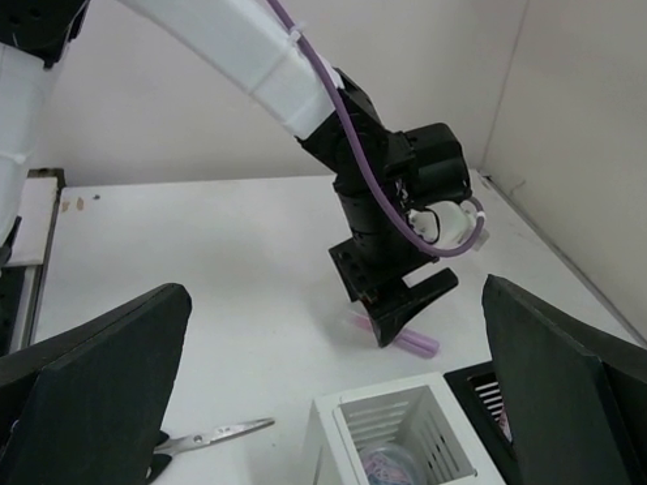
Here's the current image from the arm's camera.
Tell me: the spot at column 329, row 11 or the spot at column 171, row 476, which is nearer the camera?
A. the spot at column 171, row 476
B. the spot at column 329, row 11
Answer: A
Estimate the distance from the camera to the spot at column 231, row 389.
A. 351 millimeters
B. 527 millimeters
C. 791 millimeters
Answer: B
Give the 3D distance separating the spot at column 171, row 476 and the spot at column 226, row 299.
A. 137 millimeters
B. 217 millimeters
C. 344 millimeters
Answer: B
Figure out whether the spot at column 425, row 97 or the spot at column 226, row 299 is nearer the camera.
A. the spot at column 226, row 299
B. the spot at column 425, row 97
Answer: A
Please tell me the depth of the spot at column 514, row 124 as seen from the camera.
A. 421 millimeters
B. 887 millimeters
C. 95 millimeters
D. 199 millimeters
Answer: B
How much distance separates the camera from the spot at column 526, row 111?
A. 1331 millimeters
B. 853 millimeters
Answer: B
